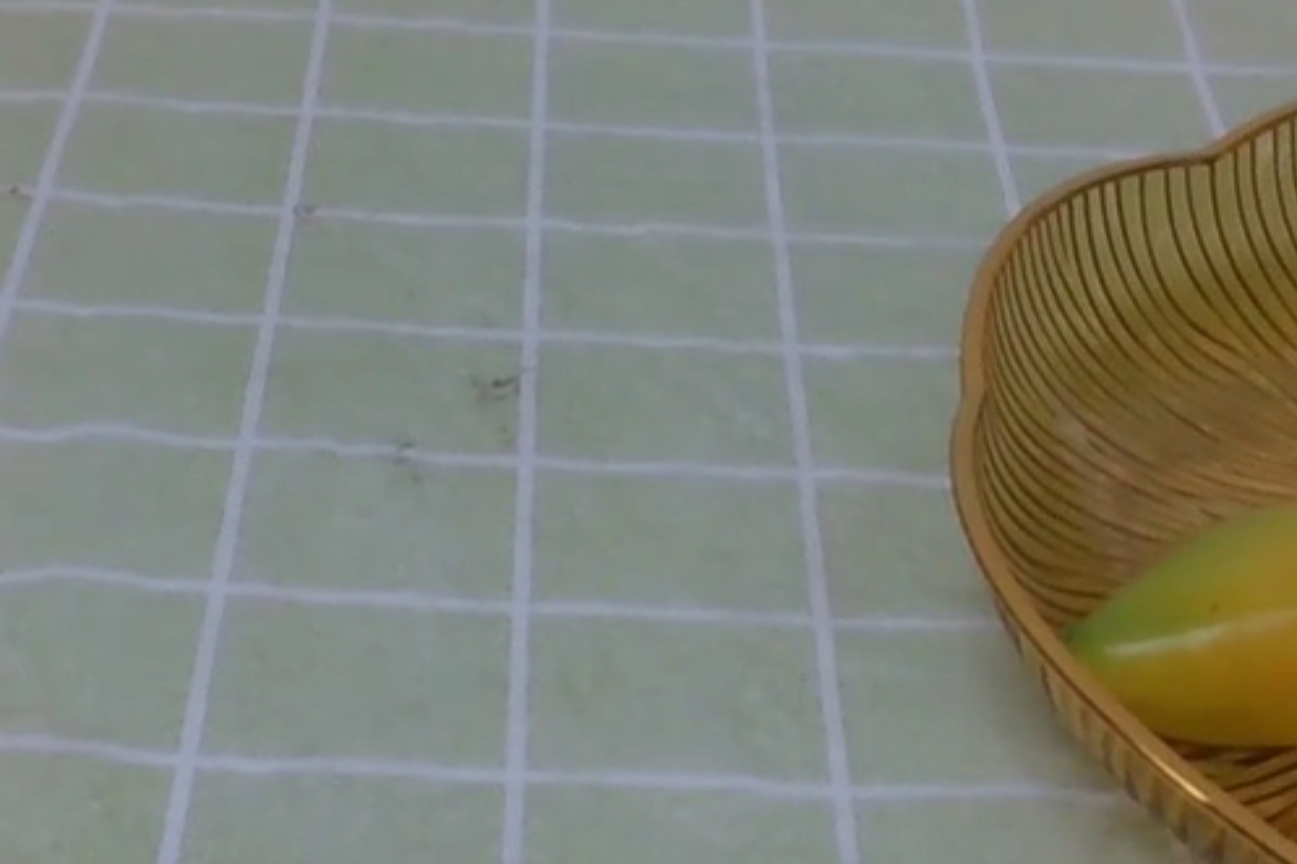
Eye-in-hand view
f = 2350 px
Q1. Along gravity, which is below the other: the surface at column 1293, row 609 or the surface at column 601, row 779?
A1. The surface at column 601, row 779

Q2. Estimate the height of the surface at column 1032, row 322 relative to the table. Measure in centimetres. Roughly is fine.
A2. 3 centimetres

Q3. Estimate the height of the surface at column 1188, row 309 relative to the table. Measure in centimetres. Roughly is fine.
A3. 2 centimetres

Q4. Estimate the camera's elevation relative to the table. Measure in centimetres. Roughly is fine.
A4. 23 centimetres

